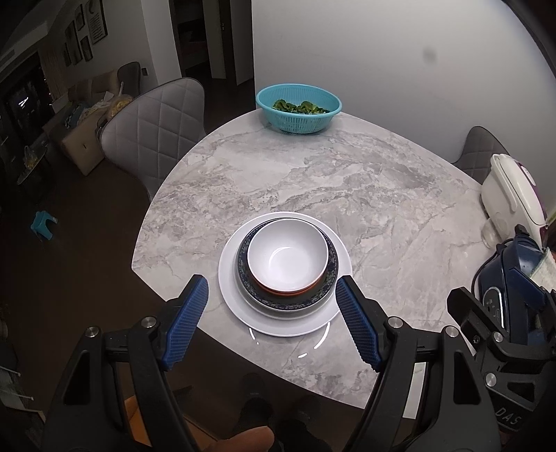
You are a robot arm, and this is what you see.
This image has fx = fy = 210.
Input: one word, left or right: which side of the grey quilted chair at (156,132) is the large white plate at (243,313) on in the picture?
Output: right
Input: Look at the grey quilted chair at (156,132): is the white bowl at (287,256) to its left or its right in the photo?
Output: right
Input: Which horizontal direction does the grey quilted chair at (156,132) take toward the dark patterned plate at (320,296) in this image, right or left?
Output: right
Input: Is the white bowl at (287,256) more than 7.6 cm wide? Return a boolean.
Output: true
